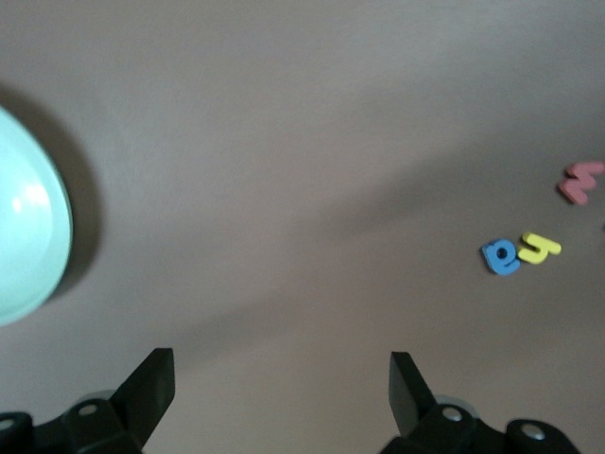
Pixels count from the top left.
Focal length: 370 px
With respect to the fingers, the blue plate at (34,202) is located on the left.
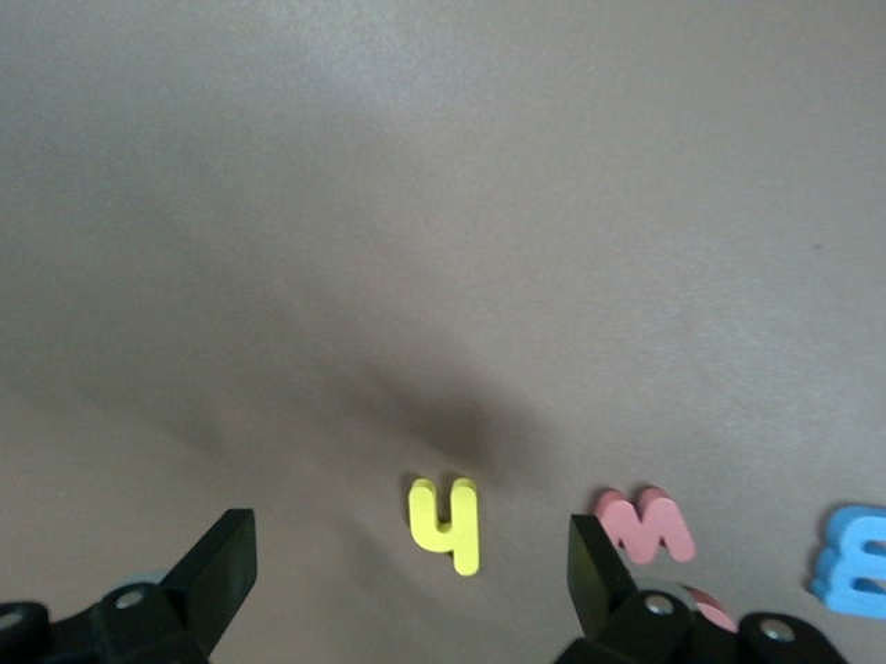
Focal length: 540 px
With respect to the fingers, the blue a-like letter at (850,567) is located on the right.
